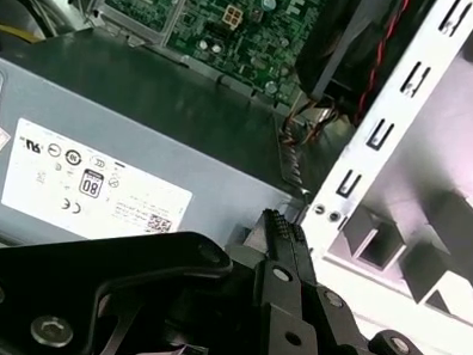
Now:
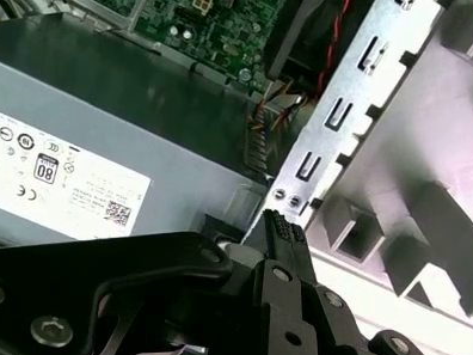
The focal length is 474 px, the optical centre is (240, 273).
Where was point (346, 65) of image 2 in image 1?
[388, 87]
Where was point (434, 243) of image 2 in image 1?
[453, 251]
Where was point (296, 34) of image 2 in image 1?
[340, 57]
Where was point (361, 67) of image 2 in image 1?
[402, 90]
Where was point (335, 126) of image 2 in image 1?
[376, 145]
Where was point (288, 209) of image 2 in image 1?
[326, 224]
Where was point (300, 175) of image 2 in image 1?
[340, 191]
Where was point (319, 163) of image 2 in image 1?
[359, 180]
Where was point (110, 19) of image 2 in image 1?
[143, 35]
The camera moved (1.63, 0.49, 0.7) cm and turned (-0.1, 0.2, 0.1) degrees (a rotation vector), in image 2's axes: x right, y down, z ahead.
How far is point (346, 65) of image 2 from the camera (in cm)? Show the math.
In image 1: (388, 87)
Lens distortion: small
With the camera's turn undone = (388, 87) rotated by (0.1, -0.2, -0.1) degrees = (386, 86)
Disparity in x = 386 - 346 = 40 px
Pixels from centre = 386 - 240 = 146 px
Depth = (focal length * move right - pixels from centre * move ahead) / disparity = (474 * 1.63 - 146 * 0.7) / 40 = (772.62 - 102.2) / 40 = 670.42 / 40 = 16.8 cm
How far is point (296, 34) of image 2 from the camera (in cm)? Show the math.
In image 1: (340, 57)
Lens distortion: small
With the camera's turn undone = (340, 57) rotated by (0.1, -0.2, -0.1) degrees = (338, 56)
Disparity in x = 338 - 296 = 42 px
Pixels from centre = 338 - 240 = 98 px
Depth = (focal length * move right - pixels from centre * move ahead) / disparity = (474 * 1.63 - 98 * 0.7) / 42 = (772.62 - 68.6) / 42 = 704.02 / 42 = 16.8 cm
